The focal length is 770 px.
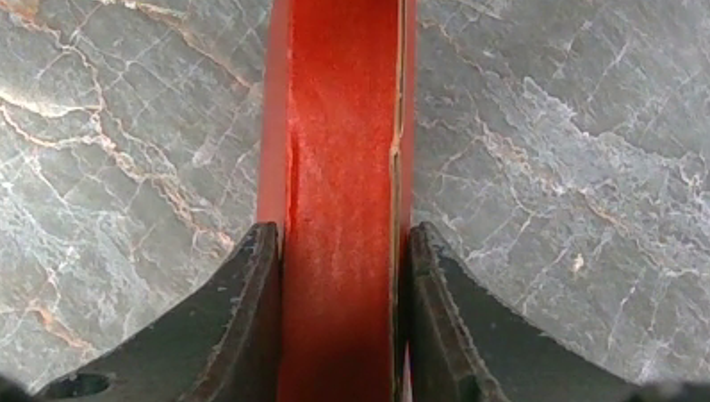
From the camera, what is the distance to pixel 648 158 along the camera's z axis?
0.821 ft

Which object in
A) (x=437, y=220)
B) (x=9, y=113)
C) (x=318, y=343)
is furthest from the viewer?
(x=437, y=220)

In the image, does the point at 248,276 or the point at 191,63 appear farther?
the point at 191,63

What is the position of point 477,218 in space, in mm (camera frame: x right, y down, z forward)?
(37, 5, 236)

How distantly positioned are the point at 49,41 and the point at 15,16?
0.011 meters

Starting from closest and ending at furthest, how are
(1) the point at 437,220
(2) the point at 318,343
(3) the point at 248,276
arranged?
(3) the point at 248,276
(2) the point at 318,343
(1) the point at 437,220

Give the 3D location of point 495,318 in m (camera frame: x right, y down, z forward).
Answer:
(0.017, 0.015, 0.097)

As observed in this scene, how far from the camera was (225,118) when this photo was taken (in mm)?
221

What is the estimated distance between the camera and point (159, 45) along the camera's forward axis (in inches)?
8.60

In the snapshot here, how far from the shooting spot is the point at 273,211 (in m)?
0.157

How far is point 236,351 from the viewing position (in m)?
0.088

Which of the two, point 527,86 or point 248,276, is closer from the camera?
point 248,276

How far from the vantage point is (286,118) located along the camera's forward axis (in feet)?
0.477

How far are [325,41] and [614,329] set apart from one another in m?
0.150

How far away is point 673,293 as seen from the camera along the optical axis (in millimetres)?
249

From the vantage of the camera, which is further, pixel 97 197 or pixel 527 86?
pixel 527 86

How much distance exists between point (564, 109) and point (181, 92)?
0.119m

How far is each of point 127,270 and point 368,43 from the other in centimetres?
10.7

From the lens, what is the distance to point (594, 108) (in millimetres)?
247

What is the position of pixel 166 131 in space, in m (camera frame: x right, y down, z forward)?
(-0.053, -0.020, 0.218)

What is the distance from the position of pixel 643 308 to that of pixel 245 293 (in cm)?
17.8

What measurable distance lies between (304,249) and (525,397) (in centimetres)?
7.3

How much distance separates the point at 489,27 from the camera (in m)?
0.241
